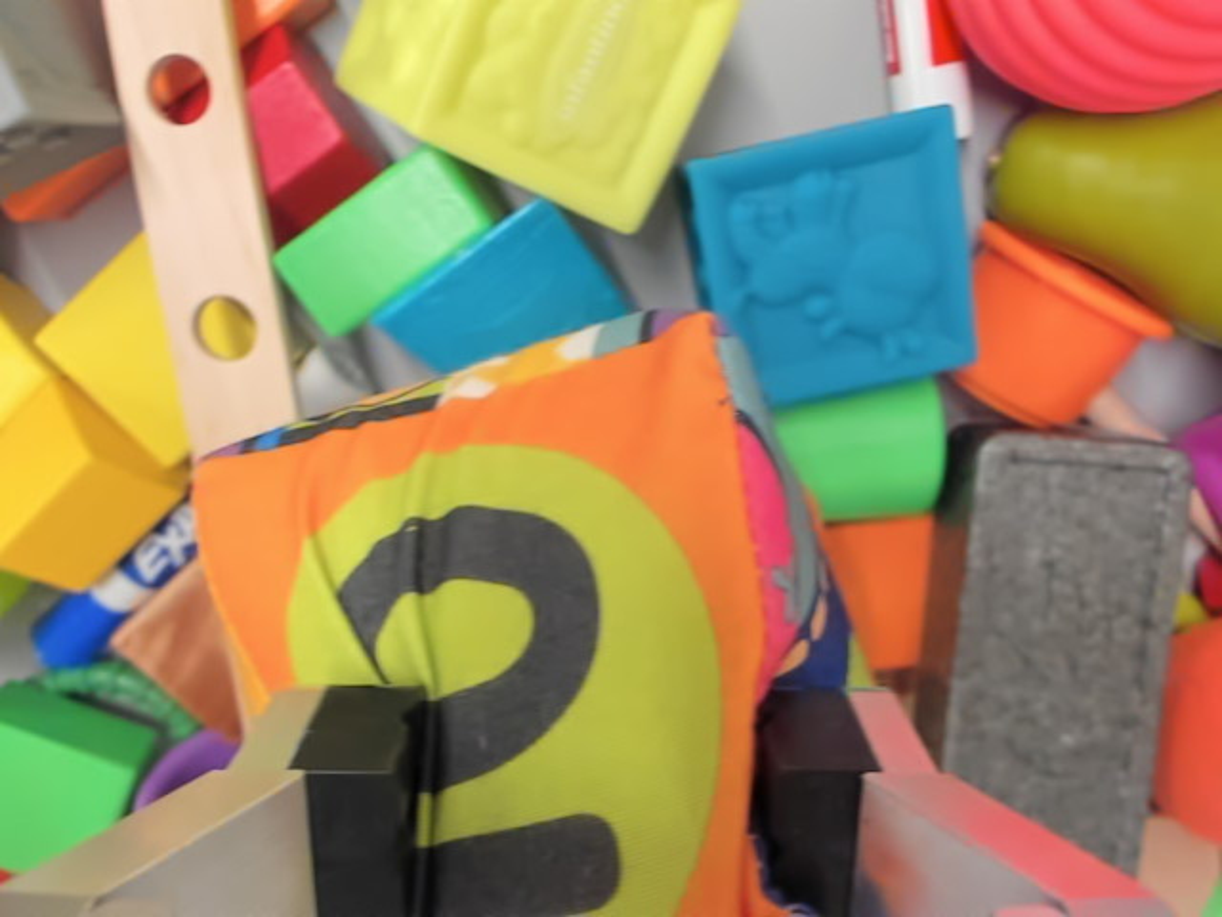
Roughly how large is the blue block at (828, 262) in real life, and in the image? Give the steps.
True size ≈ 5.7 cm
Endpoints: (700, 290), (967, 233)
Size in the image = √((967 − 700)² + (290 − 233)²) = 273 px
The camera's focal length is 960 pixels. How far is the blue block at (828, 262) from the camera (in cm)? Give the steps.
Depth = focal length × true size / size in the image = 960 × 5.7 / 273 = 20.0 cm
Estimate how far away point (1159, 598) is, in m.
0.23
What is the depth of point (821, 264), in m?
0.21
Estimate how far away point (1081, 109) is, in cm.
21.3
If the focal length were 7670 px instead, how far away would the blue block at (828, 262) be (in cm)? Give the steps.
Depth = focal length × true size / size in the image = 7670 × 5.7 / 273 = 160.1 cm
